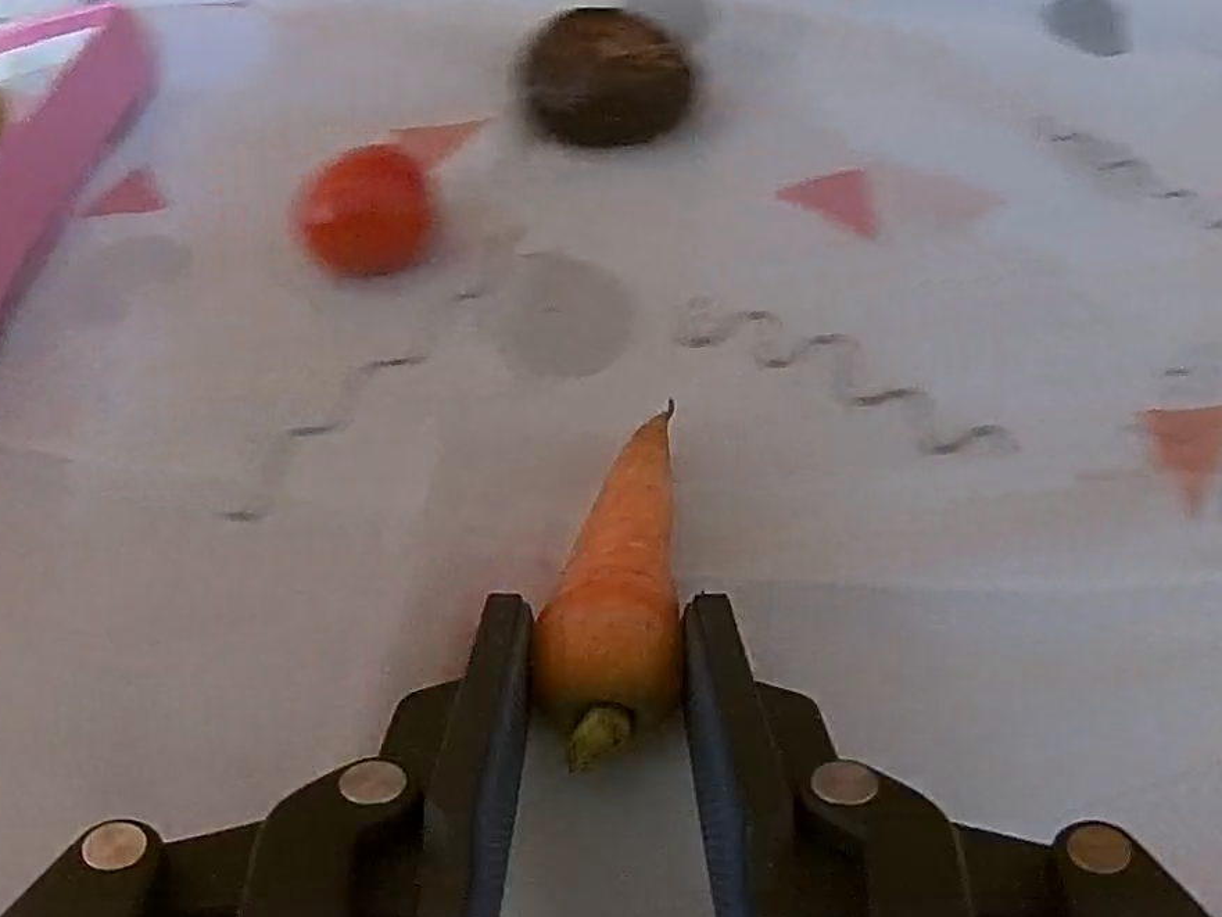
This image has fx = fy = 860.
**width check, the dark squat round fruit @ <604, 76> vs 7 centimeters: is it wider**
No

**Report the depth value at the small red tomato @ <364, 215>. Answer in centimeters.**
16.8 centimeters

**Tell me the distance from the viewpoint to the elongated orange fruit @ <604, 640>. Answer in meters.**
0.111 meters

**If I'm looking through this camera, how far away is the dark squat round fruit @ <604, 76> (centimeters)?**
19.2 centimeters

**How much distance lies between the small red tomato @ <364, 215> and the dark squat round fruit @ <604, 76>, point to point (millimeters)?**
67 millimeters

